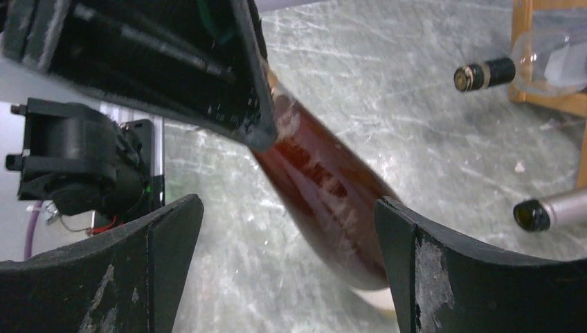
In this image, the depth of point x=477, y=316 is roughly 6 cm.
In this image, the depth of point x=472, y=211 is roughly 34 cm.
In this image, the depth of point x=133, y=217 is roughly 35 cm.
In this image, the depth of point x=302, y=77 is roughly 43 cm.
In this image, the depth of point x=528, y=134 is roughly 37 cm.
